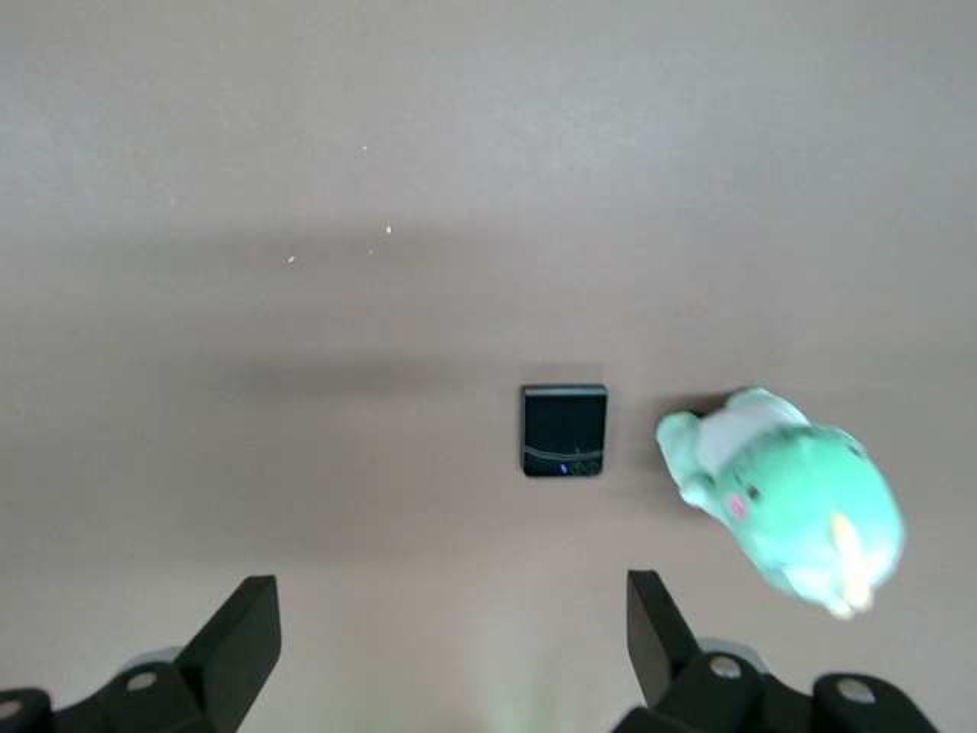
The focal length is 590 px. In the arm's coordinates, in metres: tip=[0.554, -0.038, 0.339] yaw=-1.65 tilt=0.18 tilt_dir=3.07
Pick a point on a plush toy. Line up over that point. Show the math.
Plush toy: pixel (786, 495)
Where the gripper would land: (473, 324)
Offset right in the picture ≈ 0.188 m
Offset up in the picture ≈ -0.071 m
Picture right, in the arm's axes = (cos(yaw), sin(yaw)) = (cos(-1.65), sin(-1.65)) = (-0.079, -0.997)
Picture up, in the arm's axes = (-sin(yaw), cos(yaw)) = (0.997, -0.079)
Move = offset right * picture right + offset up * picture up = 0.188 * (-0.079, -0.997) + (-0.071) * (0.997, -0.079) = (-0.086, -0.182) m
Target = tip + move = (0.554, -0.038) + (-0.086, -0.182) = (0.468, -0.220) m
Distance to move = sqrt((-0.086)^2 + (-0.182)^2) = 0.201 m
Lined up before moving (within 0.02 m)? 0.201 >= 0.02, so no
